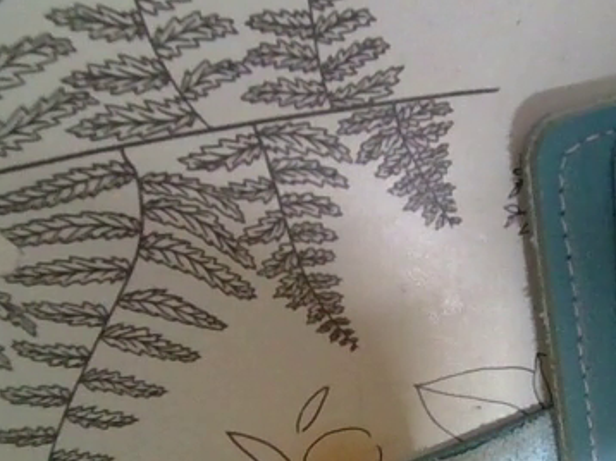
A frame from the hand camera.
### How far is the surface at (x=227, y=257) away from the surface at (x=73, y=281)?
~16 mm

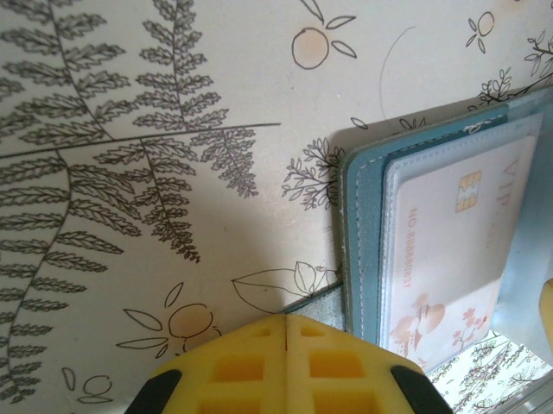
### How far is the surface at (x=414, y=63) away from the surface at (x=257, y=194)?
~50 mm

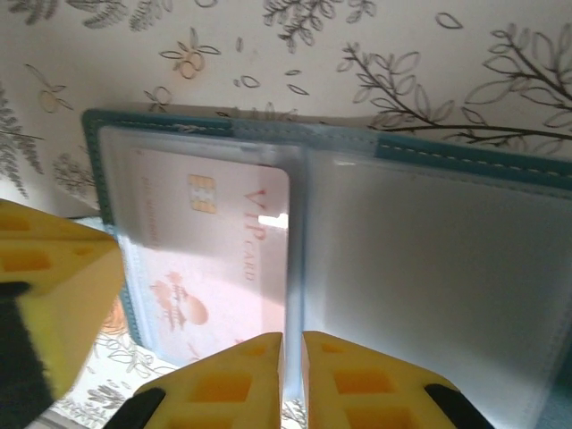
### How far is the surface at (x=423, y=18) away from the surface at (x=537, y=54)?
~25 mm

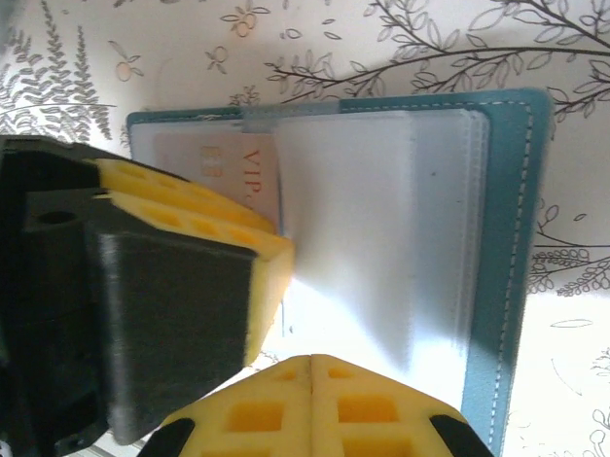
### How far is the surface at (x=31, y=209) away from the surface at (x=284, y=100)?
~85 mm

